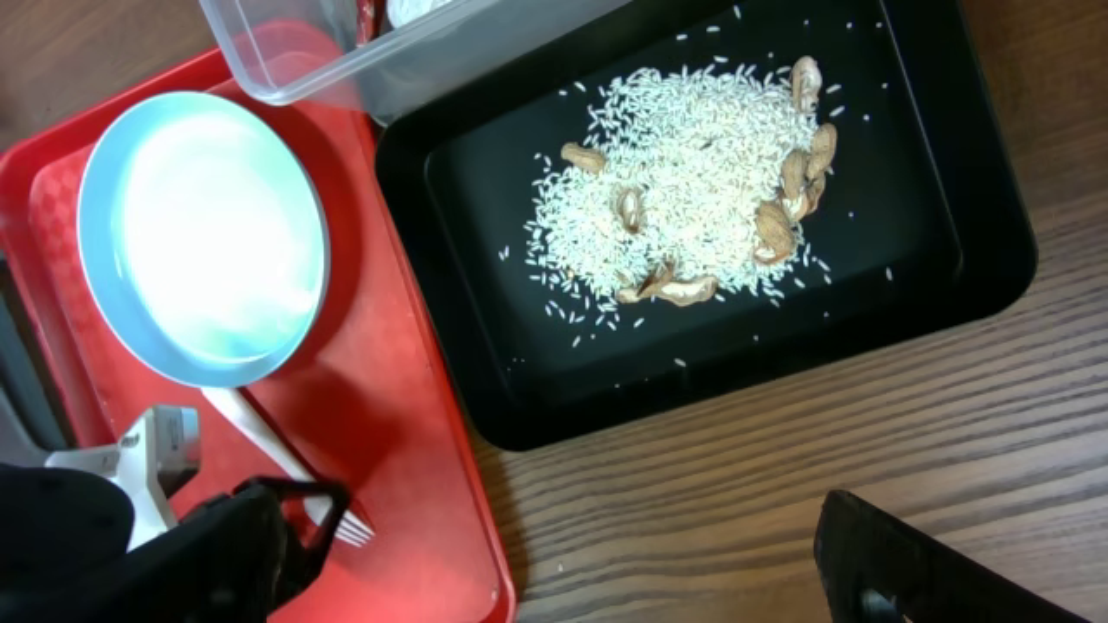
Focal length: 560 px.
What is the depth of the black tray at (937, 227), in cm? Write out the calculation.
Actual size ≈ 27.1 cm
Edges: (416, 275), (989, 105)
Size in pixels = sqrt((989 - 416)^2 + (275 - 105)^2) = 598 px
Distance from the camera = focal length * actual size / size in pixels = 560 * 27.1 / 598 = 25.4 cm
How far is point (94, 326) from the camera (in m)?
0.40
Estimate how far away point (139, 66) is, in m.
0.36
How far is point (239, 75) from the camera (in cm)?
23.1
